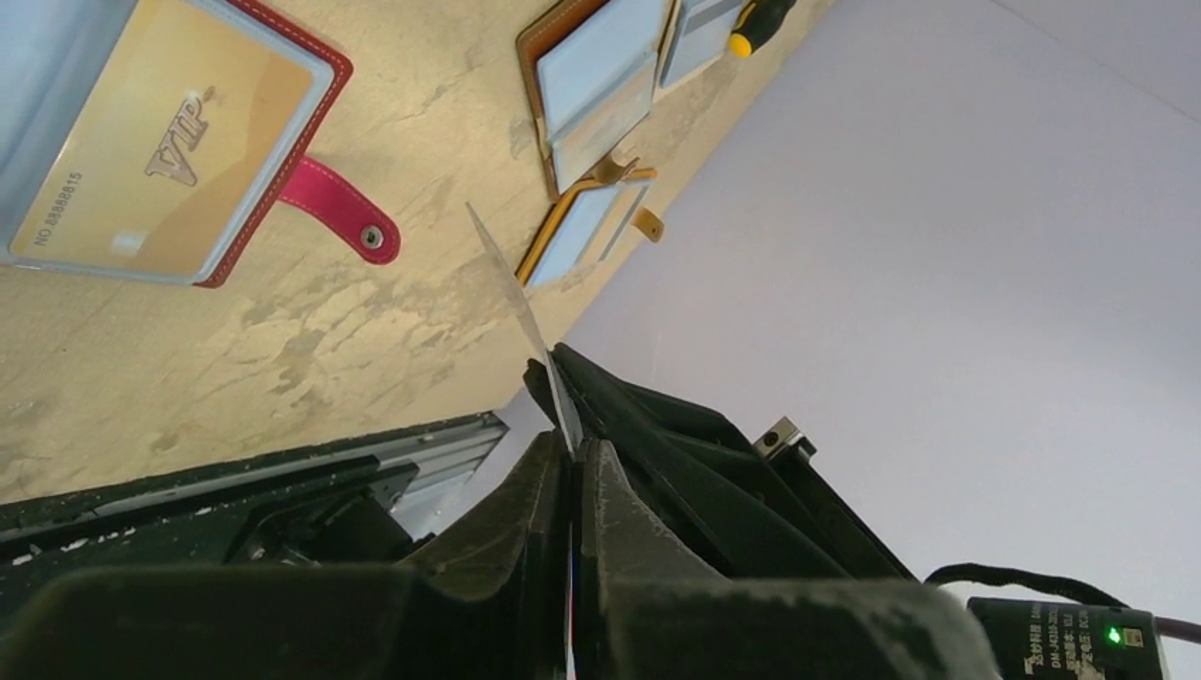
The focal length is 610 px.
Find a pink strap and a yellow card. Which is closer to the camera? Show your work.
Pink strap: at (319, 191), depth ≈ 24.7 cm
Yellow card: at (197, 95), depth ≈ 17.8 cm
Compare the depths: 17.8 < 24.7
Answer: yellow card
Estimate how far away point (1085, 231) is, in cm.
63.4
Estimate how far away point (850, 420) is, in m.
0.677
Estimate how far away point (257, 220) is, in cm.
23.0
